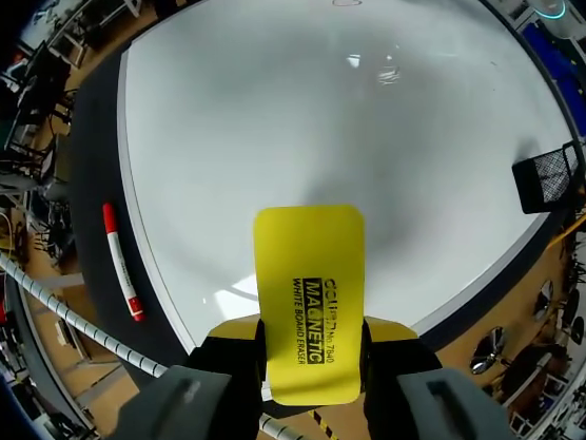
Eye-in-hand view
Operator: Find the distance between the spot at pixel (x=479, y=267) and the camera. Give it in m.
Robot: 0.179 m
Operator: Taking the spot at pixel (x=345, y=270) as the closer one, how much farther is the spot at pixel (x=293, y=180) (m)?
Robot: 0.104 m
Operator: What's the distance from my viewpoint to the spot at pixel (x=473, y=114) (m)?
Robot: 0.188 m
